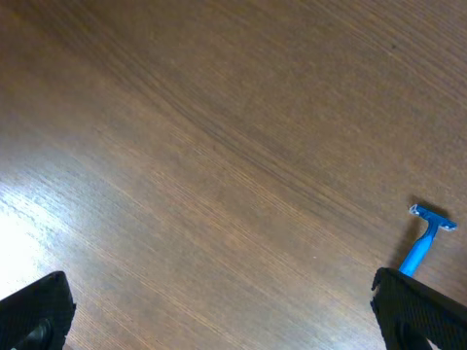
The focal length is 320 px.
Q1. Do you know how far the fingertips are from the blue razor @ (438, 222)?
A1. It measures 298 millimeters.

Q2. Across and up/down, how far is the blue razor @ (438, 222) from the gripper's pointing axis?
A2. Move 208 millimeters to the right and 104 millimeters down.

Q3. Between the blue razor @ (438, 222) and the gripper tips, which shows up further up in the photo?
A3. In the photo, the blue razor @ (438, 222) appears further up.

